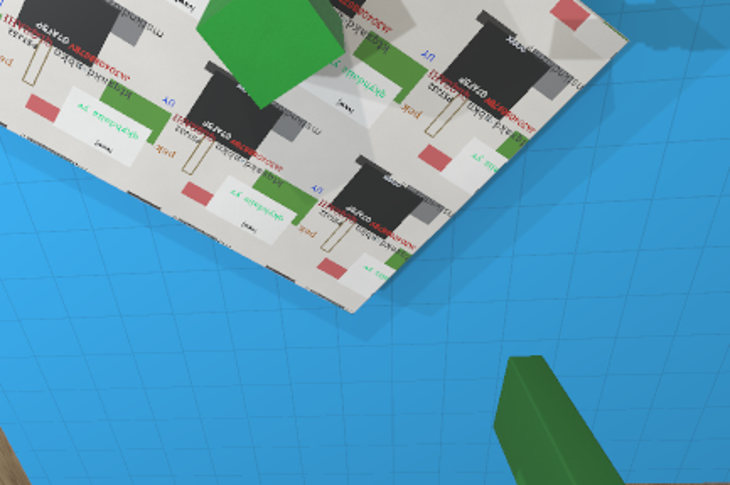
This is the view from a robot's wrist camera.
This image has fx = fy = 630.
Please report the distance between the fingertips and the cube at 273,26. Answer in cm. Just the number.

16.2

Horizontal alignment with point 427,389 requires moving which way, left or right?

right

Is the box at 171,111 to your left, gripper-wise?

Yes

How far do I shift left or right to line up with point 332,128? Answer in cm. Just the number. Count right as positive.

4.6

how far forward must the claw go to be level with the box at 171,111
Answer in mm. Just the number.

207

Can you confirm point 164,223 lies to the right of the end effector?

No

